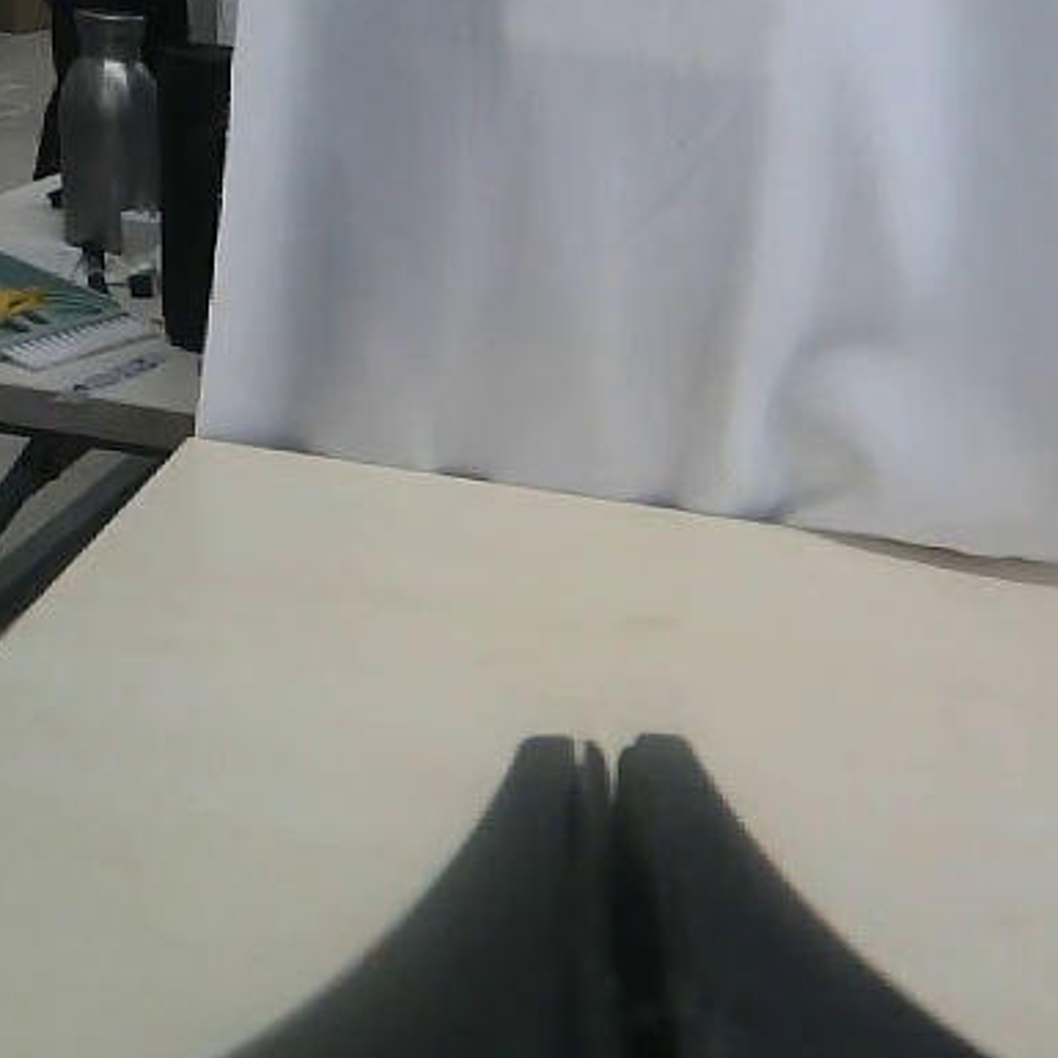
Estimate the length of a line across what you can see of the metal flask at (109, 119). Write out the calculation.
Real span ≈ 15.1 cm
Edges: (109, 12), (109, 251)
Span in the image = 251 - 12 = 239 px
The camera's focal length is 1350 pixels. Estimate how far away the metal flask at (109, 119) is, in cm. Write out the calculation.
Distance = focal length · real span / span in the image = 1350 · 15.1 / 239 = 85.3 cm
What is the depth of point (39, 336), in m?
0.760
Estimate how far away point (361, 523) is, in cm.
61.0
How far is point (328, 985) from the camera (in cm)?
36.1
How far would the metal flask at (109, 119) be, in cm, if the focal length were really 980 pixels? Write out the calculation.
Distance = focal length · real span / span in the image = 980 · 15.1 / 239 = 61.9 cm
